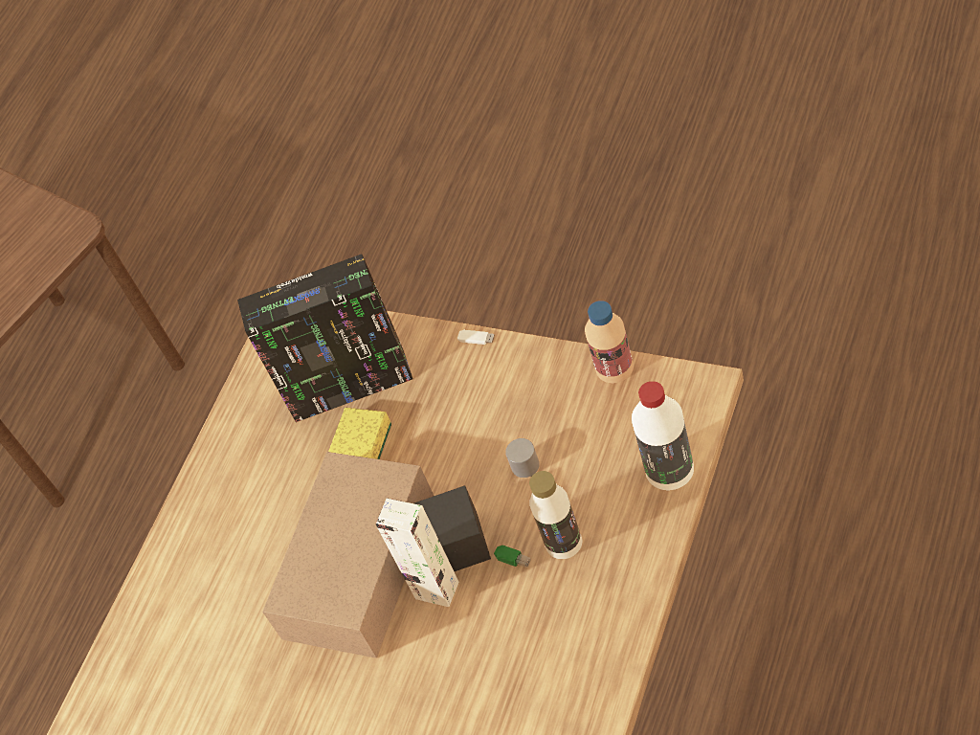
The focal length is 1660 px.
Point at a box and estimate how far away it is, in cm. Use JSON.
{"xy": [417, 551], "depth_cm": 193.2}
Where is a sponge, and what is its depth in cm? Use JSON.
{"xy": [361, 433], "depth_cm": 218.7}
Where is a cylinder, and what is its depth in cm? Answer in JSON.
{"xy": [523, 457], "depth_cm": 210.0}
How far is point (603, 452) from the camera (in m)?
2.124
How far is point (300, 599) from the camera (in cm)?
200.2
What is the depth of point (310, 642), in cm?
204.4
